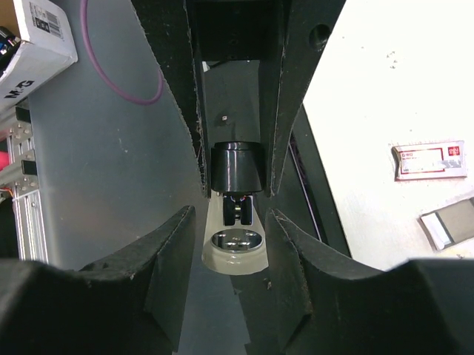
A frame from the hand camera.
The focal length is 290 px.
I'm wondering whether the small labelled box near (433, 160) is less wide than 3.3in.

Yep

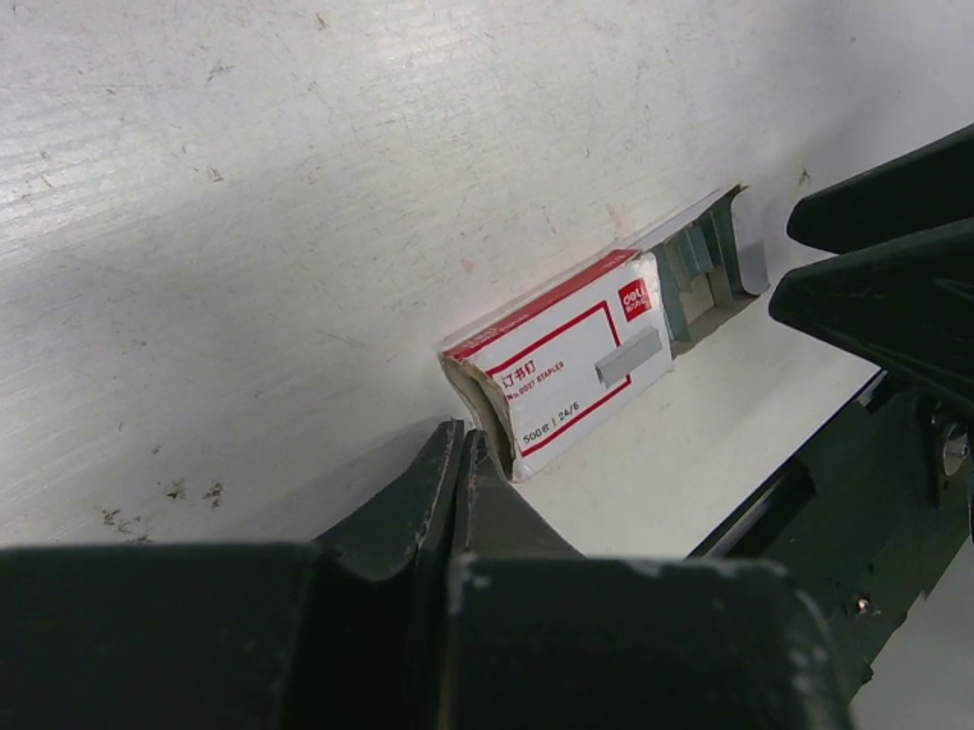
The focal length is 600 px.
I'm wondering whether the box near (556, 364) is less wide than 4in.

Yep

